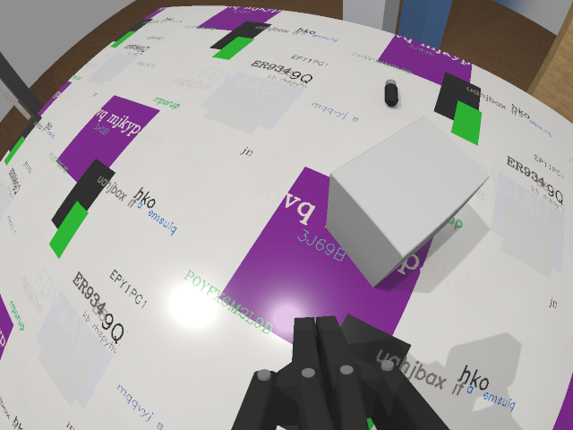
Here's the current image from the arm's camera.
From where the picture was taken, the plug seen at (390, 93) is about 0.301 m away.
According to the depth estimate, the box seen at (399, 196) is 0.160 m from the camera.
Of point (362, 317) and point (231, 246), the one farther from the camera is point (231, 246).
